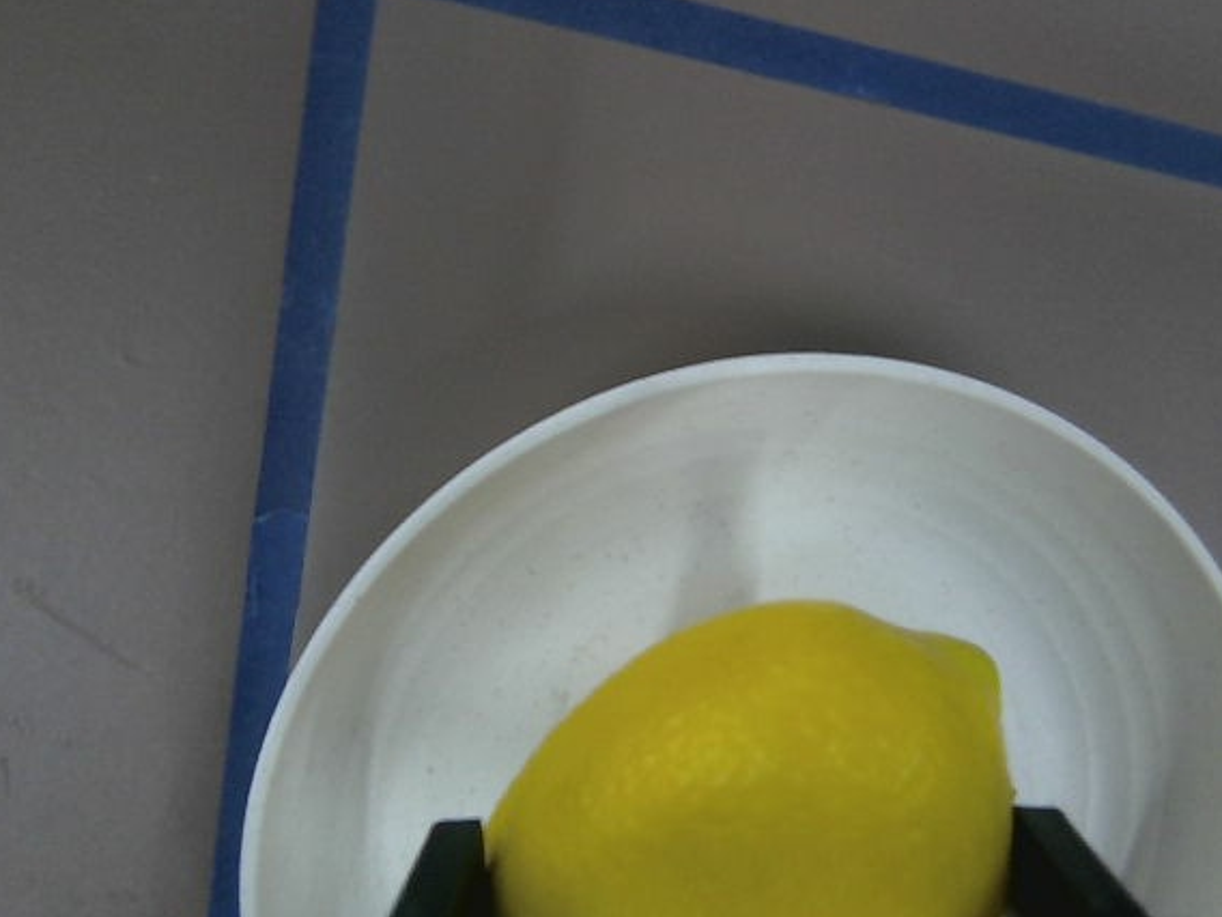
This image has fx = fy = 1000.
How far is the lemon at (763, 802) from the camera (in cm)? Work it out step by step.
True size ≈ 7.5 cm
Edges: (500, 802), (1010, 802)
Size in the image = 1010 - 500 = 510 px
Depth = focal length · true size / size in the image = 1000 · 7.5 / 510 = 14.7 cm
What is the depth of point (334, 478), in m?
0.190
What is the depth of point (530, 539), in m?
0.188
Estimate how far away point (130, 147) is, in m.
0.176
